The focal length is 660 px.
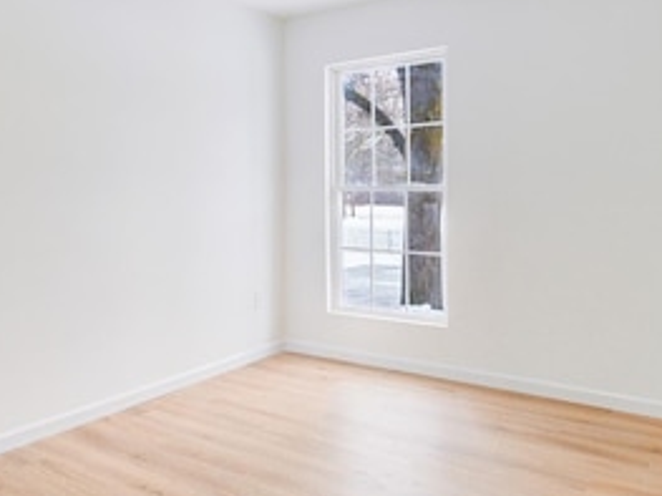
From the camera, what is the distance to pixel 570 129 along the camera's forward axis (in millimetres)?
3749

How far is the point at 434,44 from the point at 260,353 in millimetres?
2346

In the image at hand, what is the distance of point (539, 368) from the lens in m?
3.94

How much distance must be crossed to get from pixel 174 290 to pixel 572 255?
223 cm

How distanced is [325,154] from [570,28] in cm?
171

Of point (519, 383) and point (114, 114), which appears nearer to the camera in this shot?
point (114, 114)

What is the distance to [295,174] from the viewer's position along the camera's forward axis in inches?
187

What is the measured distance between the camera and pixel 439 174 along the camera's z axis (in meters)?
4.23

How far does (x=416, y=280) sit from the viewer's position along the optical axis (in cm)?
442

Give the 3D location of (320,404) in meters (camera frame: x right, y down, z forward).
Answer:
(-0.08, 0.83, 3.72)

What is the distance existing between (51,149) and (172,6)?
1232 millimetres

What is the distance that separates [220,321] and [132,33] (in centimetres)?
187

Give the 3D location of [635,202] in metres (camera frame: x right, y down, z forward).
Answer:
(1.52, -0.26, 3.62)

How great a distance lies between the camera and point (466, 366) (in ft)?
13.6

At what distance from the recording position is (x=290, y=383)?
4.08m

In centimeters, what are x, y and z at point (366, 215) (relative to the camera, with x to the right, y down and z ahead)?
(21, -24, 459)

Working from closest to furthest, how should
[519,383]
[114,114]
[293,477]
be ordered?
[293,477] < [114,114] < [519,383]

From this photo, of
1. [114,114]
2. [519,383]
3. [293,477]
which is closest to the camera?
[293,477]

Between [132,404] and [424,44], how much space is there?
9.01 ft

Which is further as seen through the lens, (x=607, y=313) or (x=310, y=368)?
(x=310, y=368)

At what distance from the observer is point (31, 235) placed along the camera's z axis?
118 inches

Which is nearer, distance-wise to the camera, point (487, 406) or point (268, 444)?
point (268, 444)

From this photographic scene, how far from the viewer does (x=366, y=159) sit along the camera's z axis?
4.56 m
